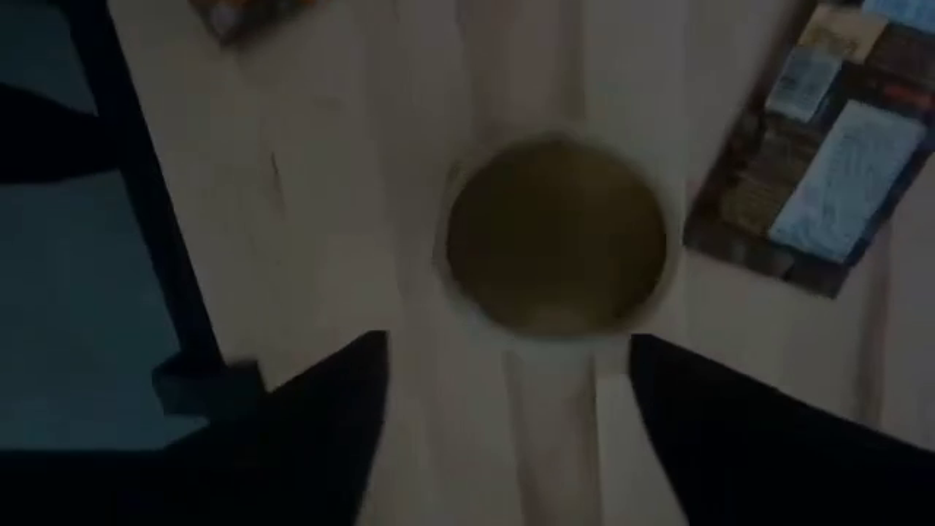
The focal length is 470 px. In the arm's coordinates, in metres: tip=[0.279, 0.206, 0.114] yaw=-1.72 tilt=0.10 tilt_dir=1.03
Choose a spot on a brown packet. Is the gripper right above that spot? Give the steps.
Brown packet: pixel (829, 146)
Where the gripper would land: (517, 225)
Error right in the image: about 0.129 m
Error up in the image: about 0.038 m
Image right, in the arm's axes = (cos(yaw), sin(yaw)) = (cos(-1.72), sin(-1.72)) = (-0.149, -0.989)
Image up, in the arm's axes = (-sin(yaw), cos(yaw)) = (0.989, -0.149)
Move = error right * image right + error up * image up = 0.129 * (-0.149, -0.989) + 0.038 * (0.989, -0.149) = (0.018, -0.133) m
New position = tip + move = (0.279, 0.206) + (0.018, -0.133) = (0.297, 0.073) m
Length of the move = sqrt(0.018^2 + (-0.133)^2) = 0.134 m
Lined up (within 0.02 m)? 0.134 >= 0.02, so no
